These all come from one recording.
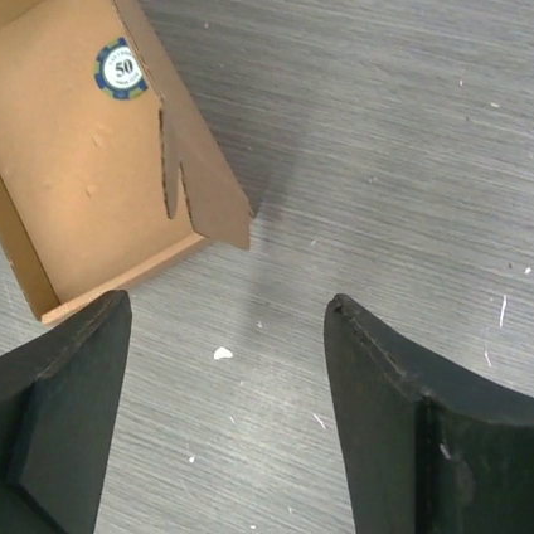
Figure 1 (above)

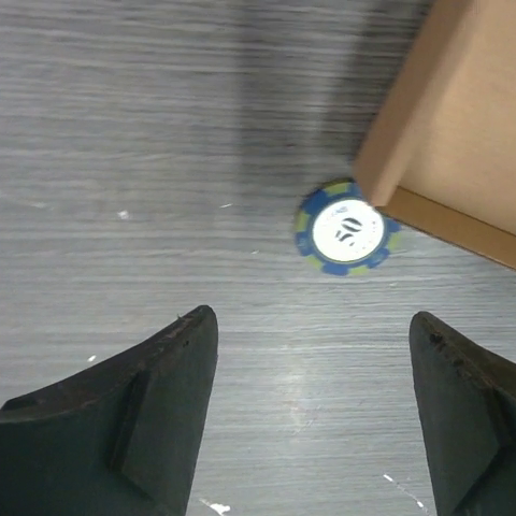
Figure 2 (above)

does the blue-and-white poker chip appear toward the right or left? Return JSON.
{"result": "right"}
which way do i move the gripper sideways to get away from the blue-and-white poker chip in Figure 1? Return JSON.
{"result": "right"}
